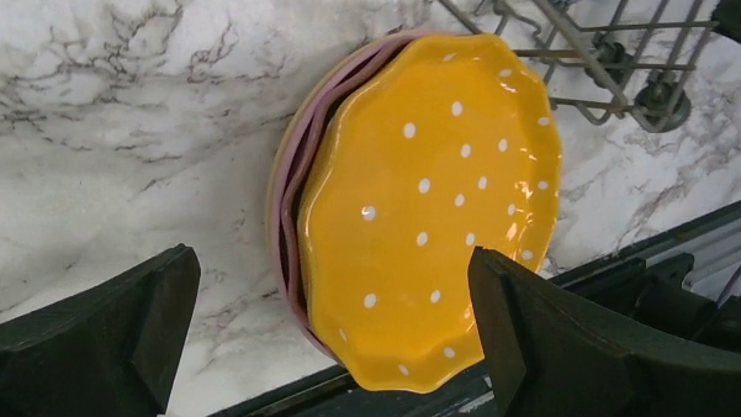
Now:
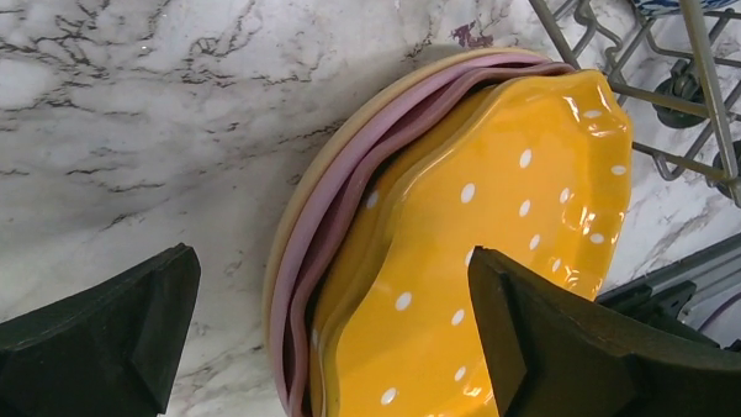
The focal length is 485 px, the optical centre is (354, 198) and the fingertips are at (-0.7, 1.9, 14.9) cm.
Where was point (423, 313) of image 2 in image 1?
[388, 231]
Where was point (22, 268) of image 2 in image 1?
[89, 218]
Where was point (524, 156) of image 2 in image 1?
[455, 106]
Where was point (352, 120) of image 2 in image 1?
[308, 95]
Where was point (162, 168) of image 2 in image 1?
[179, 144]
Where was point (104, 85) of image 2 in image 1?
[136, 87]
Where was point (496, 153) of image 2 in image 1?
[425, 100]
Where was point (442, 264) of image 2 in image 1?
[397, 187]
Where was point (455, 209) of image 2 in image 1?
[400, 142]
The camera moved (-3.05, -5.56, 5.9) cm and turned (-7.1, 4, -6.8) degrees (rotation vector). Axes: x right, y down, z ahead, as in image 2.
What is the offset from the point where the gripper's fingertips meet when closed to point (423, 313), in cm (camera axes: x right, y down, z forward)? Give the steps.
Same point in image 1: (388, 231)
Lens distortion: small
Corrected for the turn = (388, 231) rotated by (7.1, -4, 6.8) degrees = (354, 173)
Disparity in y = 173 − 313 = -140 px
Pixels from centre = 173 − 198 = -25 px
Depth = (focal length × move down − pixels from centre × move ahead) ÷ disparity = (485 × (-5.56) − (-25) × 5.9) ÷ (-140) = (-2696.6 − (-147.5)) ÷ (-140) = -2549.1 ÷ (-140) = 18.2 cm
Right of the camera = (x − centre x) × depth ÷ focal length = (423 − 354) × 18.2 ÷ 485 = 2.6 cm
Down from the camera = (y − centre y) × depth ÷ focal length = (313 − 198) × 18.2 ÷ 485 = 4.3 cm
From the fingertips = (right, down, depth) − fingertips = (2.6, 4.3, 18.2) − (-0.7, 1.9, 14.9) = (3.3, 2.4, 3.3) cm
Would closing now pinch that exact spot? no
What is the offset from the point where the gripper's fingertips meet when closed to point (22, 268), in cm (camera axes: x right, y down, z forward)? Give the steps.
Same point in image 1: (89, 218)
Lens distortion: small
Corrected for the turn = (89, 218) rotated by (7.1, -4, 6.8) degrees = (44, 122)
Disparity in y = 122 − 268 = -146 px
Pixels from centre = 122 − 198 = -76 px
Depth = (focal length × move down − pixels from centre × move ahead) ÷ disparity = (485 × (-5.56) − (-76) × 5.9) ÷ (-146) = (-2696.6 − (-448.4)) ÷ (-146) = -2248.2 ÷ (-146) = 15.4 cm
Right of the camera ≈ -10.7 cm
Down from the camera ≈ 2.2 cm
From the fingertips = (right, down, depth) − fingertips = (-10.7, 2.2, 15.4) − (-0.7, 1.9, 14.9) = (-10.0, 0.3, 0.5) cm
Would closing now pinch that exact spot? no
